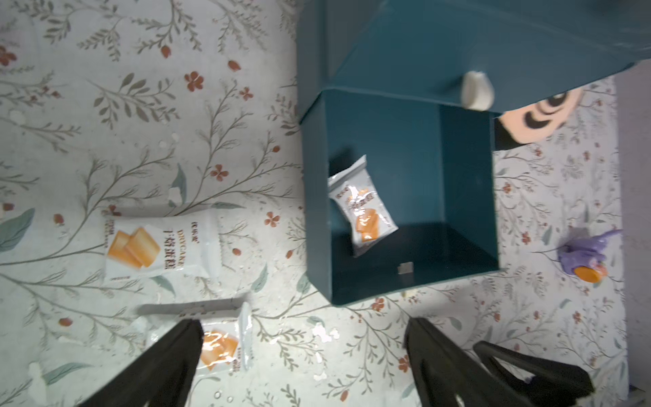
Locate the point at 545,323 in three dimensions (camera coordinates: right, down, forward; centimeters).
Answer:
(35.0, 16.8, 33.6)

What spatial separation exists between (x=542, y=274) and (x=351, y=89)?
40.8 cm

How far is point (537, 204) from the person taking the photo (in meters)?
0.347

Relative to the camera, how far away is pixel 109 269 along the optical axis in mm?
166

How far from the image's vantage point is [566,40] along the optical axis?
12.0 cm

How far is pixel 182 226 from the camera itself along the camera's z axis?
0.590ft

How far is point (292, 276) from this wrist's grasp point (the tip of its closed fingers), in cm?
12.8

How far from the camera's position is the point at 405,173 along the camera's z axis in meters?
0.259

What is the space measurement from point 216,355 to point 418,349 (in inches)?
6.28

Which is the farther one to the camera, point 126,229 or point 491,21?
point 126,229

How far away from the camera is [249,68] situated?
221mm

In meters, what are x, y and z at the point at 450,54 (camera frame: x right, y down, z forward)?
(0.079, -0.077, 0.127)

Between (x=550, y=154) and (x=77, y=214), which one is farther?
(x=550, y=154)

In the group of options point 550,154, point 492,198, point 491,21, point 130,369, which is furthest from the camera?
point 550,154

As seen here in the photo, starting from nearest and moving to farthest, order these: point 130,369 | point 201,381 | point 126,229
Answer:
point 130,369 < point 126,229 < point 201,381

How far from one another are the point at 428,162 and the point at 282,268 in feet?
0.669

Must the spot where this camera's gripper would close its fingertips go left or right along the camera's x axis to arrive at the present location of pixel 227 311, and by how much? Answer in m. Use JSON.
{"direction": "left", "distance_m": 0.071}

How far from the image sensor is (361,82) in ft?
0.495

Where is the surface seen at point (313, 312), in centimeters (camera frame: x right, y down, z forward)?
(0.4, 10.2, 22.4)

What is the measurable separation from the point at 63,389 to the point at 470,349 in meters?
0.406

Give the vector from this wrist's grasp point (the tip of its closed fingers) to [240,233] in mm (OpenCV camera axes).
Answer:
(-63, -23, 114)

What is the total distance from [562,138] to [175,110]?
565 mm

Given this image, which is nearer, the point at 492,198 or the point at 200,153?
the point at 200,153

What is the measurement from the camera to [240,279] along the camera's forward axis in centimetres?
20.7

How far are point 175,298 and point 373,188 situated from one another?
7.65 inches

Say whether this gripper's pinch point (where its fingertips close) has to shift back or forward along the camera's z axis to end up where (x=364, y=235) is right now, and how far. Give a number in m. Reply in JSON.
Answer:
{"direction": "forward", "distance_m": 0.125}

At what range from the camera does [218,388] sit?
196mm
